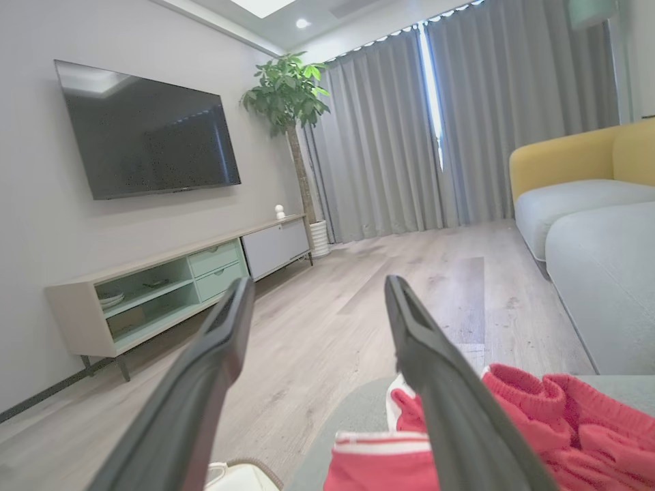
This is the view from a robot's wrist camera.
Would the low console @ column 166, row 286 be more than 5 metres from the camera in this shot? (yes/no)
no
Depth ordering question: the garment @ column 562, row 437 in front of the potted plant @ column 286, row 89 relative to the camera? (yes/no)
yes
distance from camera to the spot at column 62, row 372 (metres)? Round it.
Its depth is about 1.55 metres.
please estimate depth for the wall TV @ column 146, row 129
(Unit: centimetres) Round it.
The wall TV @ column 146, row 129 sits about 204 centimetres away.
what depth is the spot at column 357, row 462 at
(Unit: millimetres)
Somewhere near 249 millimetres.
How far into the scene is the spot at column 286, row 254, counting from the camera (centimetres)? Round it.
Maybe 279 centimetres.
